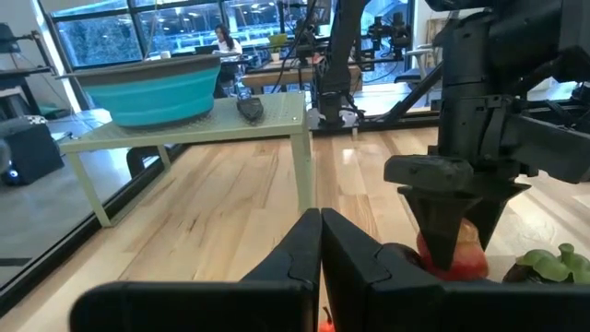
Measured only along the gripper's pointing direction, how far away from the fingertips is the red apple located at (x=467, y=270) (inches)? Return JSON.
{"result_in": 4.3}

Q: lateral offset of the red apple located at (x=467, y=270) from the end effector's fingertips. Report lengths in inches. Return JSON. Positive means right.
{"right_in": 5.3}

